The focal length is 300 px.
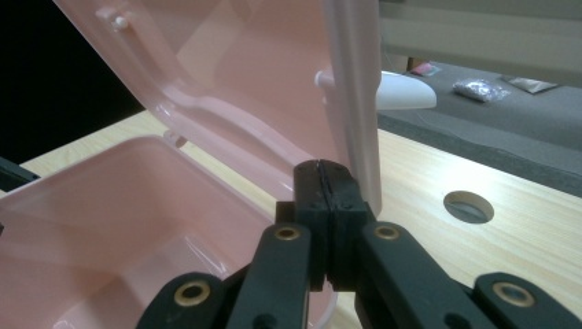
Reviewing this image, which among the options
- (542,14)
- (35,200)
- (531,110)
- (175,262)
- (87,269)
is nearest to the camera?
(35,200)

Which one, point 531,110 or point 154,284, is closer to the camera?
point 154,284

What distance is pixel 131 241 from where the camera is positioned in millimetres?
280

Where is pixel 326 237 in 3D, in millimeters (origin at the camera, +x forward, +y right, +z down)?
(80, 9, 20)

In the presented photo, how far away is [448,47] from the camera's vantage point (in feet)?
4.41

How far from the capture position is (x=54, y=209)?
223 millimetres

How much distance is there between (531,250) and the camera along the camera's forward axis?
27.8 cm

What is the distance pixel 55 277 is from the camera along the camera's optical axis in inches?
9.45

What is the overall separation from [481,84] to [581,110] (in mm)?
475

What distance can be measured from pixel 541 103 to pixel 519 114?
0.19m

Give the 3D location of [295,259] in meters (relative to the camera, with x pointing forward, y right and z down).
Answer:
(0.062, 0.001, 0.020)

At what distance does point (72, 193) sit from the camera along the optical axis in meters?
0.23

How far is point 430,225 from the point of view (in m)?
0.31

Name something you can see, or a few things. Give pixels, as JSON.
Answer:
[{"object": "lid", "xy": [261, 88]}]

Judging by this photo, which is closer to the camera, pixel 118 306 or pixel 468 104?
pixel 118 306

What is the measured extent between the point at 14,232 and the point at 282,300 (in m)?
0.25

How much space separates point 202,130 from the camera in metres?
0.23

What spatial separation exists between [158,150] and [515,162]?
1491 millimetres
